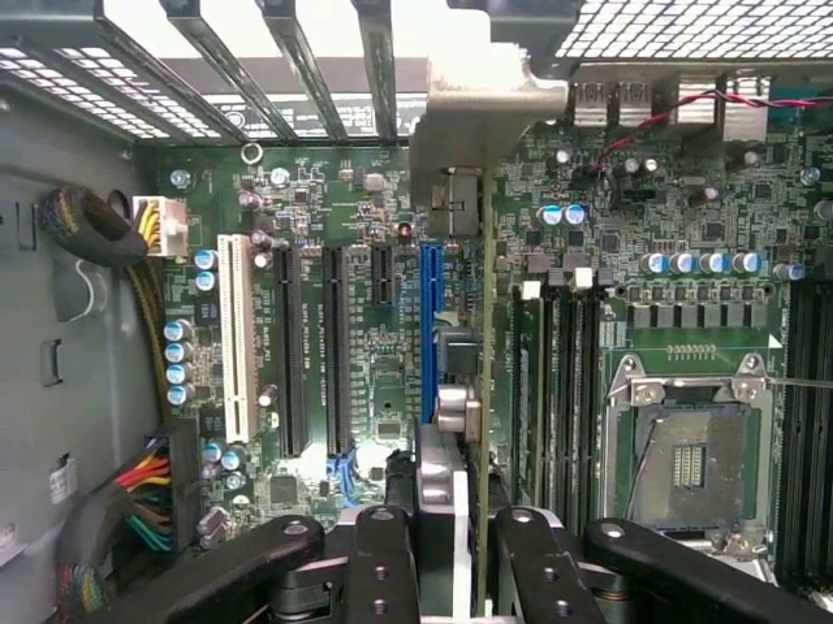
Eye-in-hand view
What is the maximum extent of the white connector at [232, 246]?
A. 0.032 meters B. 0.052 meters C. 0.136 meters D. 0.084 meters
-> D. 0.084 meters
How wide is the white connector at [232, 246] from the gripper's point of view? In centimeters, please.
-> 1.3 centimeters.
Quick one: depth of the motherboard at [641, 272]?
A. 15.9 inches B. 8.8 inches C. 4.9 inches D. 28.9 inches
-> B. 8.8 inches
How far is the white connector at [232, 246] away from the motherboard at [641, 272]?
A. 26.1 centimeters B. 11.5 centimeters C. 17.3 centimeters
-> C. 17.3 centimeters
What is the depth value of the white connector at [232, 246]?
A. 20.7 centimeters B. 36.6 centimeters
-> A. 20.7 centimeters
